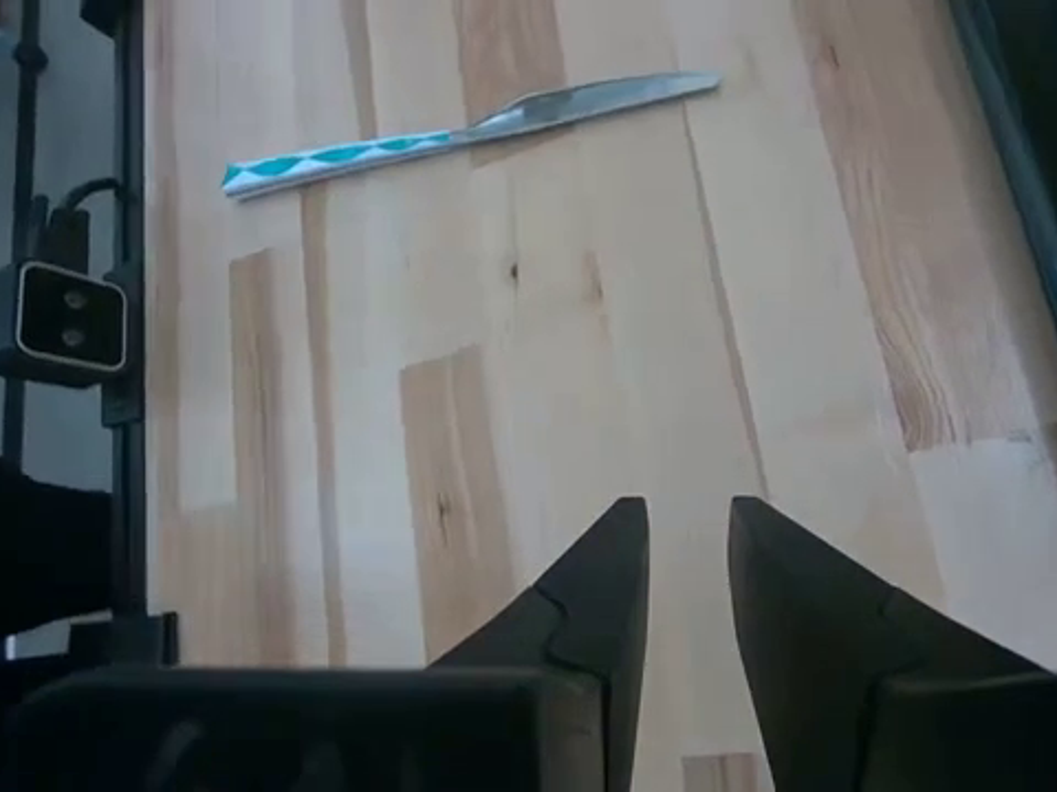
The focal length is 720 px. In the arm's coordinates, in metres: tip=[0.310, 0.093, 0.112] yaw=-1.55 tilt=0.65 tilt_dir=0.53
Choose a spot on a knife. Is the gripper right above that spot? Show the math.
Knife: at (397, 150)
Spot straight below the gripper: (790, 537)
Error right in the image ≈ -0.155 m
Error up in the image ≈ 0.159 m
Image right, in the arm's axes = (cos(yaw), sin(yaw)) = (cos(-1.55), sin(-1.55)) = (0.021, -1.000)
Image up, in the arm's axes = (-sin(yaw), cos(yaw)) = (1.000, 0.021)
Move = error right × image right + error up × image up = -0.155 × (0.021, -1.000) + 0.159 × (1.000, 0.021) = (0.156, 0.158) m
Goal = tip + move = (0.310, 0.093) + (0.156, 0.158) = (0.466, 0.251) m
Distance to move = √(0.156² + 0.158²) = 0.222 m
Lined up (within 0.02 m)? 0.222 ≥ 0.02, so no
